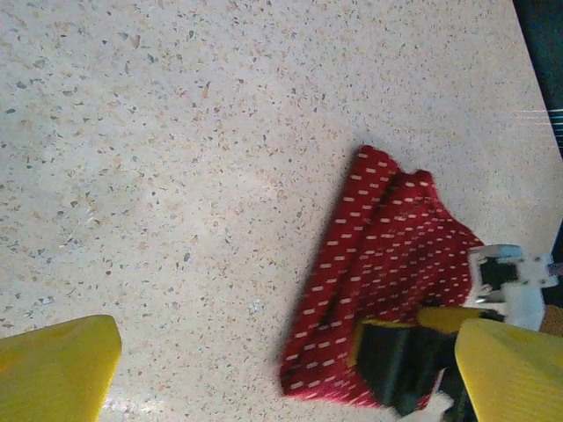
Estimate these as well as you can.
- How far back from the lens is point [109, 212] (cm)? Digits only.
= 16.6
- How far back from the lens is the red dotted skirt @ [387, 255] (cm)? Digits only.
= 29.6
- How far back from the lens is point [68, 250] (cm)? Digits only.
= 15.8
- How far back from the lens is point [544, 170] (cm)? Digits only.
= 55.9
